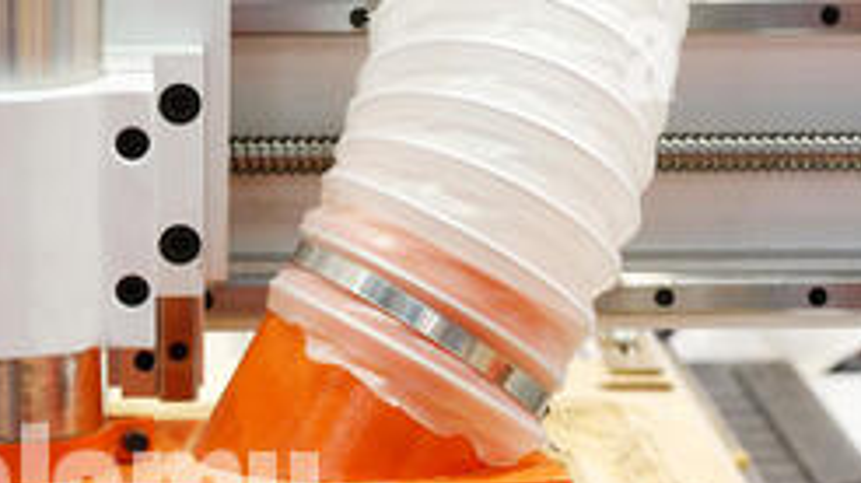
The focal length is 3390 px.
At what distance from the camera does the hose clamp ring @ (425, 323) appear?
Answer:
1.17 meters
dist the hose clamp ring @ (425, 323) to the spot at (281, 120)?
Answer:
0.18 meters
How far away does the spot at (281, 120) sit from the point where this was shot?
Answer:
1.32 meters
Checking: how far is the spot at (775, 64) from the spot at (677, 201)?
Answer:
0.07 meters
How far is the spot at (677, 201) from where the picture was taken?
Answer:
1.34 meters
